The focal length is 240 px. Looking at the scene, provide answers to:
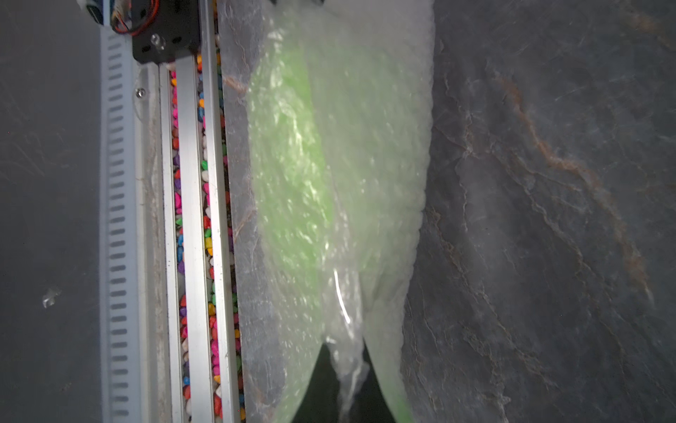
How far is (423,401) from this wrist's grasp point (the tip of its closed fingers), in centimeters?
12.8

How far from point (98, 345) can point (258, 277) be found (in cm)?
17.3

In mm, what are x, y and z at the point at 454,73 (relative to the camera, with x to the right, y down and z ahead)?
(93, -100, 192)

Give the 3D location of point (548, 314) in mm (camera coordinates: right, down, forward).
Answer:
(146, 71, 165)

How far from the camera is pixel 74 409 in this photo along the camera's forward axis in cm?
22.0

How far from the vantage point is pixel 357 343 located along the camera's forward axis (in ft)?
0.24

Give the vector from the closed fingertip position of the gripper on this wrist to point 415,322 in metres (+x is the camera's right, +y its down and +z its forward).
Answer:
(0.057, 0.031, 0.083)

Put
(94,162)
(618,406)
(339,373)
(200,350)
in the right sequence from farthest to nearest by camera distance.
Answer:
(94,162) > (200,350) > (618,406) > (339,373)

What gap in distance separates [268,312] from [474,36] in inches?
10.65

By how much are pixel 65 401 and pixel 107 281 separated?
4.24 inches

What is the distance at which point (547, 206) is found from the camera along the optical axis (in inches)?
6.76

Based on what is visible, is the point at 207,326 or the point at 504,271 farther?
the point at 207,326

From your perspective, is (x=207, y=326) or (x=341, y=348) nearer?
(x=341, y=348)

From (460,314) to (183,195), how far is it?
0.843ft

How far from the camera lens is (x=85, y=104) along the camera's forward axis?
0.25 meters

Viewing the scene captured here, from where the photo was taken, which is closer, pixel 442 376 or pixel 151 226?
pixel 442 376

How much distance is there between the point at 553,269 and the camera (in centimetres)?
16.7

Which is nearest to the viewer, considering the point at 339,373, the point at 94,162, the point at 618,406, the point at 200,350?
the point at 339,373

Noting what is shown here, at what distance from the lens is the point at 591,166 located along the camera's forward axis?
17.0cm

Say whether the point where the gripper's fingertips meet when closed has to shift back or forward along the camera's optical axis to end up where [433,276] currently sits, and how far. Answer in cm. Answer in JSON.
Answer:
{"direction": "forward", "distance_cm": 8.4}

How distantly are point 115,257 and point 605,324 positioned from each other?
40.3 cm

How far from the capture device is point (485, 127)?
18.4 cm

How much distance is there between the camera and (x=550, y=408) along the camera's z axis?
0.524ft

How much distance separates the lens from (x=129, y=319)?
0.723ft

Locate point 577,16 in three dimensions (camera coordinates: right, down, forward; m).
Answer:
(0.182, -0.135, 0.181)

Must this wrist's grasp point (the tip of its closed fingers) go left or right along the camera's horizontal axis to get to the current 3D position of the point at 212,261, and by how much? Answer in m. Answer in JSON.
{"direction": "left", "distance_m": 0.118}

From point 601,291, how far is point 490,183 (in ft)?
0.32
